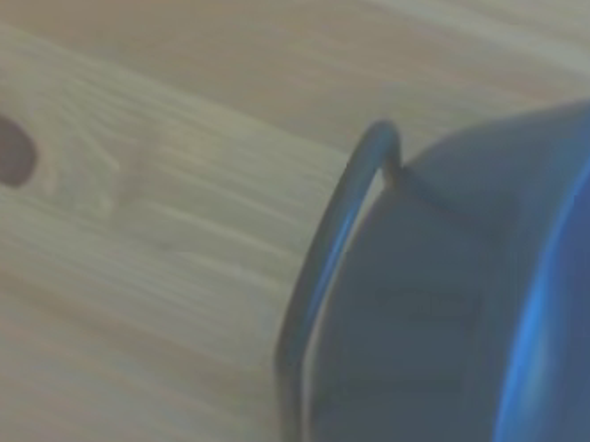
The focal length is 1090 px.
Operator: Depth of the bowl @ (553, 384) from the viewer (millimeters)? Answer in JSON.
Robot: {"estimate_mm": 285}
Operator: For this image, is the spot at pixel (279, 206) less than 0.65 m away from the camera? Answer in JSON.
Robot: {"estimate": true}
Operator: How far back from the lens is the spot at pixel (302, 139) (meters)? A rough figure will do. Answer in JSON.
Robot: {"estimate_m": 0.31}
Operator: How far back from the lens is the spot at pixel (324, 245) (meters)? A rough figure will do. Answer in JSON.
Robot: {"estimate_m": 0.16}
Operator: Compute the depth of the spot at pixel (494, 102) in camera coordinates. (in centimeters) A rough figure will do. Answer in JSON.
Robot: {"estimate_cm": 31}
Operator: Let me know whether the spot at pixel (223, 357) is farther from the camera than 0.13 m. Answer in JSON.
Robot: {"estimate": true}
